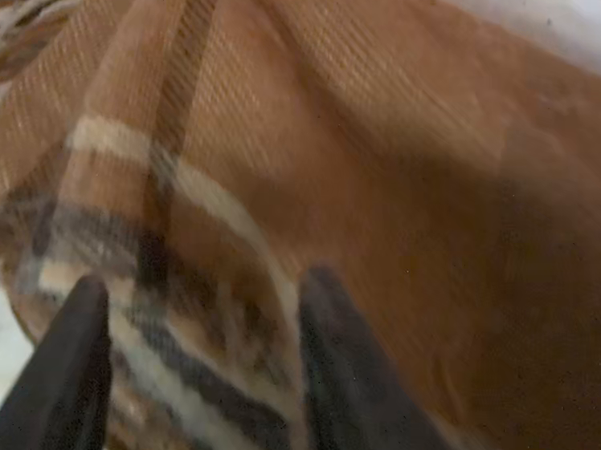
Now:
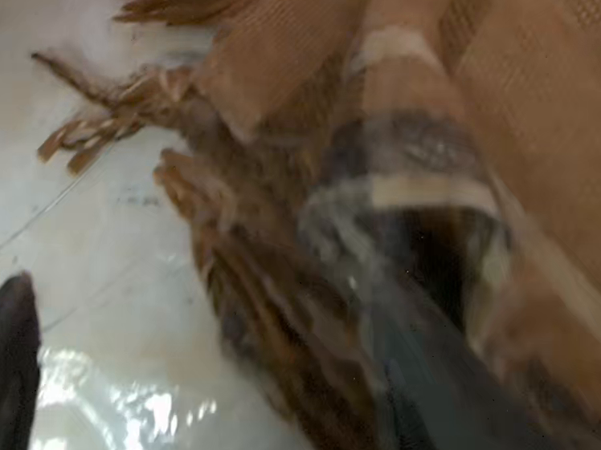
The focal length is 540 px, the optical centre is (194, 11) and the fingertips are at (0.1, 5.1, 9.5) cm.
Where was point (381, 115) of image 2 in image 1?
[66, 206]
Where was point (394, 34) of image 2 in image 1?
[93, 119]
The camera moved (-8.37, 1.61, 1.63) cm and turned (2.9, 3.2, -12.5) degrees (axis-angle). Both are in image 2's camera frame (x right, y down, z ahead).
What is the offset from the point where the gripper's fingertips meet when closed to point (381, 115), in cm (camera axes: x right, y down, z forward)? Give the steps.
Match in image 1: (66, 206)
Lens distortion: small
Corrected for the turn = (66, 206) rotated by (-2.9, -3.2, 12.5) degrees = (-13, 204)
Shift in x = -13 - 381 = -394 px
Pixels from centre = -13 - 194 = -207 px
Depth = (focal length * move right - pixels from centre * move ahead) / shift = (540 * (-8.37) - (-207) * 1.63) / (-394) = (-4519.8 - (-337.41)) / (-394) = -4182.39 / (-394) = 10.6 cm
Right of the camera = (x - centre x) * depth / focal length = (381 - 194) * 10.6 / 540 = 3.7 cm
Down from the camera = (y - centre y) * depth / focal length = (115 - 11) * 10.6 / 540 = 2.0 cm
Offset = (right, down, depth) - fingertips = (3.7, 2.0, 10.6) - (0.1, 5.1, 9.5) = (3.6, -3.1, 1.1) cm
Would the fingertips close on that exact spot? no
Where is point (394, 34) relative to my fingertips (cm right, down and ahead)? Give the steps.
Match in image 1: (93, 119)
Lens distortion: small
Corrected for the turn = (93, 119) rotated by (-2.9, -3.2, 12.5) degrees = (36, 121)
Shift in x = 36 - 394 = -358 px
Pixels from centre = 36 - 194 = -158 px
Depth = (focal length * move right - pixels from centre * move ahead) / shift = (540 * (-8.37) - (-158) * 1.63) / (-358) = (-4519.8 - (-257.54)) / (-358) = -4262.26 / (-358) = 11.9 cm
Right of the camera = (x - centre x) * depth / focal length = (394 - 194) * 11.9 / 540 = 4.4 cm
Down from the camera = (y - centre y) * depth / focal length = (34 - 11) * 11.9 / 540 = 0.5 cm
Offset = (right, down, depth) - fingertips = (4.4, 0.5, 11.9) - (0.1, 5.1, 9.5) = (4.3, -4.6, 2.4) cm
Would the fingertips close on that exact spot? no
